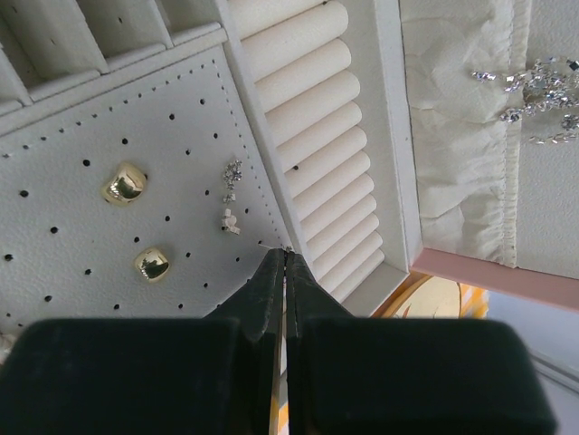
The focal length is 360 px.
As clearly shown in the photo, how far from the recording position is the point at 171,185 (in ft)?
0.375

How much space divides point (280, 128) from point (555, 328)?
0.658m

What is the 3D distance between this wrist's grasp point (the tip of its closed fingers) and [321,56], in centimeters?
8.7

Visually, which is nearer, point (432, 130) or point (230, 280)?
point (230, 280)

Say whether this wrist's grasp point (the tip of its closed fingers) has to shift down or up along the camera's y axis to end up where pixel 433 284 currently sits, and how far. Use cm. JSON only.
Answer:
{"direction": "down", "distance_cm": 5.9}

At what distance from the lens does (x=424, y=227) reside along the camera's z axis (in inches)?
8.64

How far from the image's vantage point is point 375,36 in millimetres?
149

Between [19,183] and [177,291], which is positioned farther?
[177,291]

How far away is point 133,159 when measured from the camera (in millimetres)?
104

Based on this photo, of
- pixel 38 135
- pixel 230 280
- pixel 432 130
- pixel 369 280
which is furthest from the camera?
pixel 369 280

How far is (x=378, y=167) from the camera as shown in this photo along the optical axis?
0.612ft

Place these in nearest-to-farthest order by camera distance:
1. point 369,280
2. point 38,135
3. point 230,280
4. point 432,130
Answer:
point 38,135, point 230,280, point 432,130, point 369,280

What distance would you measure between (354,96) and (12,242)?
0.142 meters

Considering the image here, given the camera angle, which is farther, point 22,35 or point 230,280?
point 230,280

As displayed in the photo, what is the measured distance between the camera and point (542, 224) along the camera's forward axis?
0.175 meters

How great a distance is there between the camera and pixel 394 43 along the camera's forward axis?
160mm

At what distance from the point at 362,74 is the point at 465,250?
12.2 centimetres

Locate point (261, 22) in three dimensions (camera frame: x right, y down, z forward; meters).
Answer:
(-0.011, -0.071, 0.128)

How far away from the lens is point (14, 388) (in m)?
0.030

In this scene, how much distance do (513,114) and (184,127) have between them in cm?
13.5

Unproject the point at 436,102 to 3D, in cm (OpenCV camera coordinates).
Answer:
(6.9, -5.4, 16.6)

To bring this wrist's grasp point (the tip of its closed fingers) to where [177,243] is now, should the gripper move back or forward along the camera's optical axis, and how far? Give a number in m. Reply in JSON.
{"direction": "back", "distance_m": 0.028}

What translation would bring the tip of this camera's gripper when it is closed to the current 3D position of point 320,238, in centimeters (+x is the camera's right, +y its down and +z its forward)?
(1.8, -0.7, 3.3)

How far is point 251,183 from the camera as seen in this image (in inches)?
5.40

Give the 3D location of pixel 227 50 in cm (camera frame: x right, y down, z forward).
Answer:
(-2.1, -5.4, 11.5)
